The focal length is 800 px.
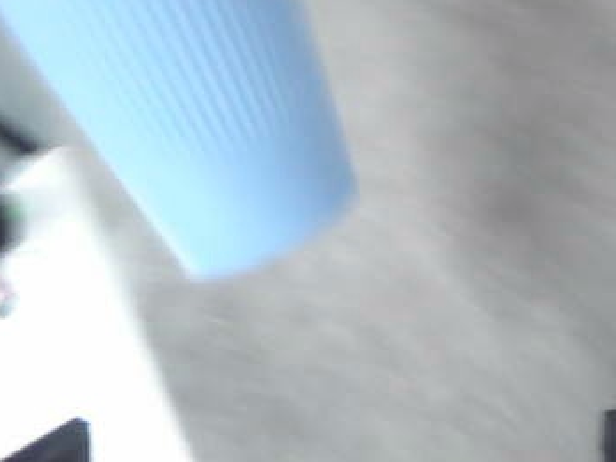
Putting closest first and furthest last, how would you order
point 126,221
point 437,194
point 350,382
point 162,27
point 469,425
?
point 162,27, point 469,425, point 350,382, point 437,194, point 126,221

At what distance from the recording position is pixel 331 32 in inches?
18.48

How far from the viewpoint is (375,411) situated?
0.34m

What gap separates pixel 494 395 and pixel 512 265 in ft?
0.19

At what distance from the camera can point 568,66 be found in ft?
1.22

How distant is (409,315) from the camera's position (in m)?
0.35

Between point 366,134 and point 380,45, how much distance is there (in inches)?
2.29

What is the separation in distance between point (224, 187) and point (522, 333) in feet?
0.59

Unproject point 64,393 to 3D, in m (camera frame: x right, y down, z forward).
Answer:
(-0.132, 0.088, 0.442)

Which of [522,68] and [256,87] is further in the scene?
[522,68]

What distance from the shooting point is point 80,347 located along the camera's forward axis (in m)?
0.45

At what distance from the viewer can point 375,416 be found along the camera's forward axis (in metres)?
0.34

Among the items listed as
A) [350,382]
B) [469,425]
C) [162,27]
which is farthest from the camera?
[350,382]

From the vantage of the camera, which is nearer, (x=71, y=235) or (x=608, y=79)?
(x=608, y=79)

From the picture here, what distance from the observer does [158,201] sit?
194mm

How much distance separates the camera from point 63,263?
49.5 cm

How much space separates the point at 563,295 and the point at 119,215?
10.86 inches

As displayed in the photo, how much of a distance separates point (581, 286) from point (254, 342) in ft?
0.52

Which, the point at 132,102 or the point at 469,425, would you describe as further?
the point at 469,425

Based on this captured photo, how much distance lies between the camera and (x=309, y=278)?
393 mm

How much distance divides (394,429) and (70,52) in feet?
0.72

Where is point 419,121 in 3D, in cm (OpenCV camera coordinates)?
(5.6, -5.5, 40.3)

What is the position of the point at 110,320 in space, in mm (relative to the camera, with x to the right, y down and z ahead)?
(-109, 50, 451)
